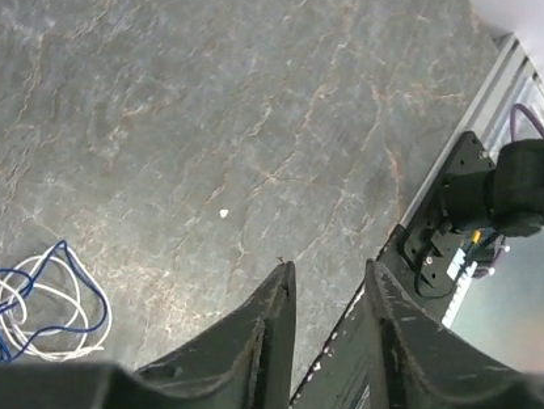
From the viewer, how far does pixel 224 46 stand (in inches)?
17.38

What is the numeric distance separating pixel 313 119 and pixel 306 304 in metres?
0.171

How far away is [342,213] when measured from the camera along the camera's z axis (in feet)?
1.609

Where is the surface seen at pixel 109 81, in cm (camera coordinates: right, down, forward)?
(-11.6, -8.8, 38.6)

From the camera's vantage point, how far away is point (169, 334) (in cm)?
38.7

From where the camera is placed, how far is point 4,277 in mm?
338

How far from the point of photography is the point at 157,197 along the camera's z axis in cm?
39.5

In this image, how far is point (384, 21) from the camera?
21.86 inches

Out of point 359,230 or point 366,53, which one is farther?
point 366,53

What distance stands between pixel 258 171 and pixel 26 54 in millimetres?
187

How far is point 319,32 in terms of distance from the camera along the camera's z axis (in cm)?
50.2

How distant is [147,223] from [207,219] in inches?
1.88

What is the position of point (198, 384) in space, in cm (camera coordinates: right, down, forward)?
(-0.9, 2.2, 6.6)

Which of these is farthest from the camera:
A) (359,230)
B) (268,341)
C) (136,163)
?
(359,230)

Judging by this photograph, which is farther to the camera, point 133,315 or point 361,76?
point 361,76

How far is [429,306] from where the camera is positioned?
534 mm

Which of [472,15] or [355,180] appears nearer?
[355,180]

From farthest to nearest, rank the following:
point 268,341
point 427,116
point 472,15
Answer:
point 472,15
point 427,116
point 268,341

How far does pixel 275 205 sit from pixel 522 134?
1.408ft

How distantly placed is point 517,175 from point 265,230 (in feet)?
0.787

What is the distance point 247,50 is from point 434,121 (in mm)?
249

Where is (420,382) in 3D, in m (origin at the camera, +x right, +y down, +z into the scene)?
(0.019, 0.022, 0.062)

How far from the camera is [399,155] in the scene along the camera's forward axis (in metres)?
0.542
